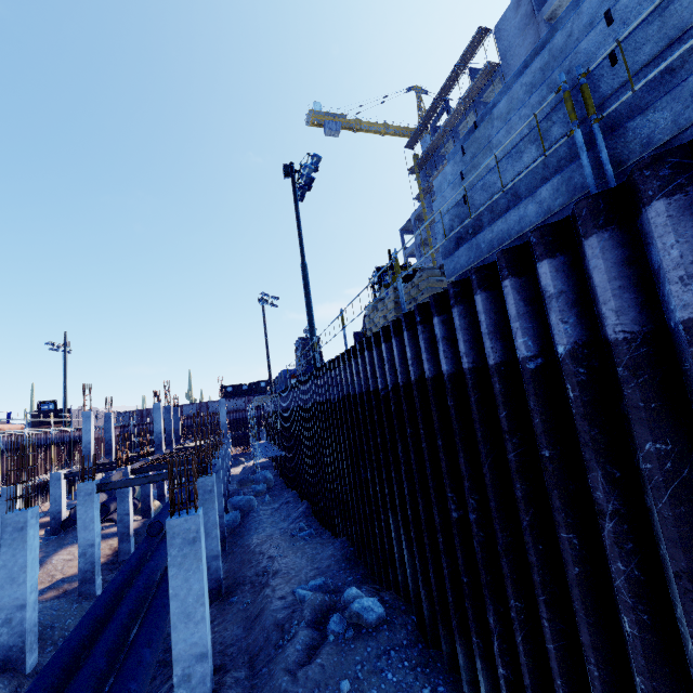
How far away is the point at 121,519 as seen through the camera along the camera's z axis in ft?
61.4

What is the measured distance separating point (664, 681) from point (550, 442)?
1.93 m

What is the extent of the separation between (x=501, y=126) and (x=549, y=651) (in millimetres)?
6387

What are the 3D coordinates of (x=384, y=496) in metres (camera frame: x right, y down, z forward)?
(0.88, 3.45, 7.96)

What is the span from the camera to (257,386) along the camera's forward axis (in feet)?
214

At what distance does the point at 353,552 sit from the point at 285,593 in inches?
86.2

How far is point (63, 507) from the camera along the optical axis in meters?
22.2

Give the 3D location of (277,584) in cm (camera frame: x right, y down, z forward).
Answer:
(-190, 658, 959)

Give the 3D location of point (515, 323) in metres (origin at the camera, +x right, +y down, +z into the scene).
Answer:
(1.88, -0.26, 3.85)

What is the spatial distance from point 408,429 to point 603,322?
4002mm

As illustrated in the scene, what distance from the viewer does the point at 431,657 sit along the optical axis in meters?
6.02

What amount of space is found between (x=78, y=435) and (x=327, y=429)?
40.3 metres

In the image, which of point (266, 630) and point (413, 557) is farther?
point (266, 630)

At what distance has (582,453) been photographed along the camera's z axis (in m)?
3.27

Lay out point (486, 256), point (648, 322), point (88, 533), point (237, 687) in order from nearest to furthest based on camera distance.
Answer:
point (648, 322)
point (486, 256)
point (237, 687)
point (88, 533)

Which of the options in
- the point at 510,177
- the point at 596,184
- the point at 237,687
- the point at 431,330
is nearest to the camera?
the point at 596,184

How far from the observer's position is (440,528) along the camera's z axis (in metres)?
5.68

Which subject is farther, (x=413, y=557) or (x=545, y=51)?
(x=413, y=557)

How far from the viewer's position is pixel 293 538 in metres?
13.6

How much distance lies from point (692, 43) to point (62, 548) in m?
28.4

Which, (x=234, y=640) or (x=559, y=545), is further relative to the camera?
(x=234, y=640)

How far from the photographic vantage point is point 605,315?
293 cm

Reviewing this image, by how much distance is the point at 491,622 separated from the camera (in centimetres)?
464
